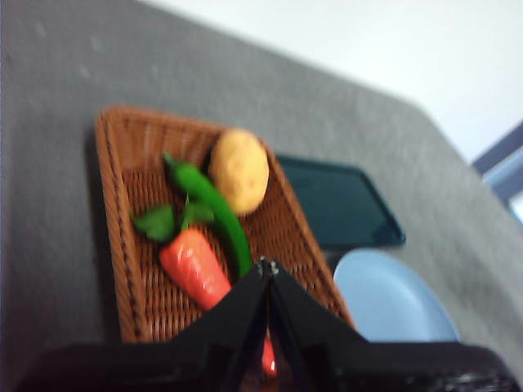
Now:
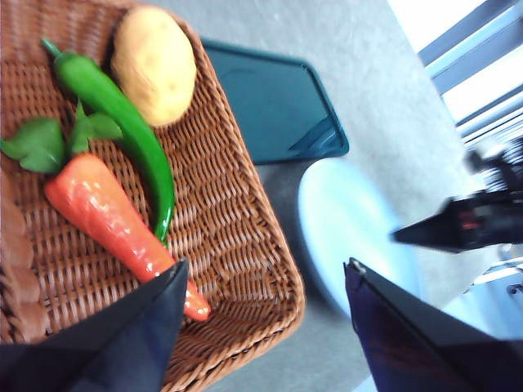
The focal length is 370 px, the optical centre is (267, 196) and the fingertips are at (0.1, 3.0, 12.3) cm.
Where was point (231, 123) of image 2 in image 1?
[297, 211]
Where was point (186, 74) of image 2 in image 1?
[262, 176]
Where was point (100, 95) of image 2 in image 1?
[200, 190]
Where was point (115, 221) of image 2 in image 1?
[208, 280]
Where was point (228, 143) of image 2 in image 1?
[294, 226]
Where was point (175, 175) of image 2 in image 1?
[251, 253]
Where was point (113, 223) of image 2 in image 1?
[206, 282]
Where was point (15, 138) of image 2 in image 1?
[143, 216]
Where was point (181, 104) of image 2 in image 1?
[258, 197]
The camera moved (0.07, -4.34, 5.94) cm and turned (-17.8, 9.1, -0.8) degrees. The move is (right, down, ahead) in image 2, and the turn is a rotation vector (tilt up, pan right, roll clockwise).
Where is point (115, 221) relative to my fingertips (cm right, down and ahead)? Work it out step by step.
Same point in image 1: (208, 280)
Lens distortion: small
With the camera's turn undone = (208, 280) rotated by (17.8, -9.1, 0.8) degrees = (147, 163)
Shift in y = 163 - 221 = -58 px
Pixels from centre = 163 - 196 = -33 px
Depth = (focal length · move down - pixels from centre · move ahead) / shift = (370 · (-4.34) - (-33) · 5.94) / (-58) = (-1605.8 - (-196.02)) / (-58) = -1409.78 / (-58) = 24.3 cm
Right of the camera = (x - centre x) · depth / focal length = (115 - 267) · 24.3 / 370 = -10.0 cm
Down from the camera = (y - centre y) · depth / focal length = (221 - 196) · 24.3 / 370 = 1.6 cm
Offset = (right, down, depth) - fingertips = (-10.0, 1.6, 24.3) - (0.1, 3.0, 12.3) = (-10.1, -1.4, 12.0) cm
Would closing now pinch that exact spot? no
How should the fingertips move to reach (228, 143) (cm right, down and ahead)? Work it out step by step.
Same point in image 1: (294, 226)
Lens distortion: small
With the camera's turn undone = (294, 226) rotated by (17.8, -9.1, 0.8) degrees = (235, 109)
Shift in y = 109 - 143 = -34 px
Pixels from centre = 109 - 196 = -87 px
Depth = (focal length · move down - pixels from centre · move ahead) / shift = (370 · (-4.34) - (-87) · 5.94) / (-34) = (-1605.8 - (-516.78)) / (-34) = -1089.02 / (-34) = 32.0 cm
Right of the camera = (x - centre x) · depth / focal length = (228 - 267) · 32.0 / 370 = -3.4 cm
Down from the camera = (y - centre y) · depth / focal length = (143 - 196) · 32.0 / 370 = -4.6 cm
Offset = (right, down, depth) - fingertips = (-3.4, -4.6, 32.0) - (0.1, 3.0, 12.3) = (-3.5, -7.6, 19.7) cm
Would closing now pinch that exact spot? no
